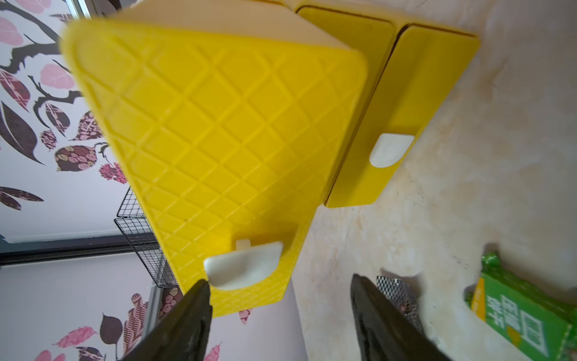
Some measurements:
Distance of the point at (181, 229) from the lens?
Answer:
Depth: 0.082 meters.
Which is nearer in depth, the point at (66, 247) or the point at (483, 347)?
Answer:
Closer: the point at (483, 347)
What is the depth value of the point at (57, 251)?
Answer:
0.689 meters or so.
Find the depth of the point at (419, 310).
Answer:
I'd estimate 0.213 meters.
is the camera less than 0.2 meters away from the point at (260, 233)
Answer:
yes
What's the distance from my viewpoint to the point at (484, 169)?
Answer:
It's 0.155 meters away.
